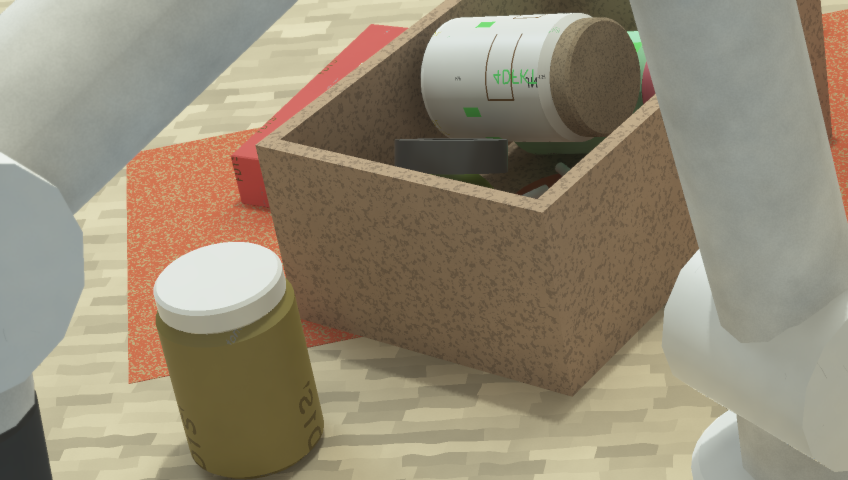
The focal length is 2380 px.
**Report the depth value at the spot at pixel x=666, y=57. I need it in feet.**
3 ft

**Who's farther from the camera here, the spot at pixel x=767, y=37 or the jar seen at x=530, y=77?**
The jar seen at x=530, y=77

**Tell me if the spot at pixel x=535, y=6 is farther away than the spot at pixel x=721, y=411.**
Yes

